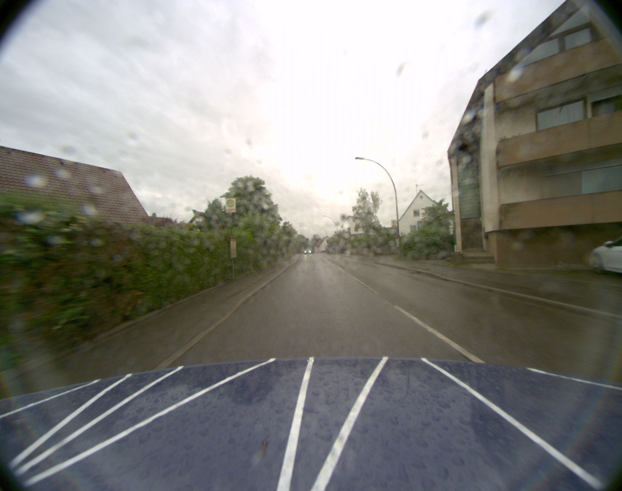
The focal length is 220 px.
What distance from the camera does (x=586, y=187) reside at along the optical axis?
29.3 feet

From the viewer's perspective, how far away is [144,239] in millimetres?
4717

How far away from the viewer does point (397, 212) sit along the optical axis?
20.6m

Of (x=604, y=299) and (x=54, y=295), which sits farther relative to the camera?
(x=604, y=299)

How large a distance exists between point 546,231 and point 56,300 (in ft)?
49.1

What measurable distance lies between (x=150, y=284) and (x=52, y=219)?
2.00 meters

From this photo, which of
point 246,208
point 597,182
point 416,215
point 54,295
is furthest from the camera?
point 416,215

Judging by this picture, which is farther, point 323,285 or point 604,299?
point 323,285

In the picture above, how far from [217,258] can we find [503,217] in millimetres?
11962

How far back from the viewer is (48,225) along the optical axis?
9.84 ft

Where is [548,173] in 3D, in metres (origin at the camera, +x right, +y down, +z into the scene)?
(9.88, -3.12, 9.13)

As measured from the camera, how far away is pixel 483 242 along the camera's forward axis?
596 inches

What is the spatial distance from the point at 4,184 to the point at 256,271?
14.3 meters

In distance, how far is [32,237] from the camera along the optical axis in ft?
9.59

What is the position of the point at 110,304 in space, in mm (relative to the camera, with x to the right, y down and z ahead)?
(-3554, 996, 3853)

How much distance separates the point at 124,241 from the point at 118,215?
47.2 ft

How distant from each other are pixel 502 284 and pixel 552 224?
3408mm

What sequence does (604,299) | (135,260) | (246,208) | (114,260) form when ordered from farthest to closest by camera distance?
(246,208) → (604,299) → (135,260) → (114,260)

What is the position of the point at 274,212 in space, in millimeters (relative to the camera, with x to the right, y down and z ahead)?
(-5162, -4903, 29853)

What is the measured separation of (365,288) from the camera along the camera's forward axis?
838 centimetres

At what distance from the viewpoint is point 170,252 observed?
5431 millimetres

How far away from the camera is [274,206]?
28.5m

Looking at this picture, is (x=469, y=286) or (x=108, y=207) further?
(x=108, y=207)
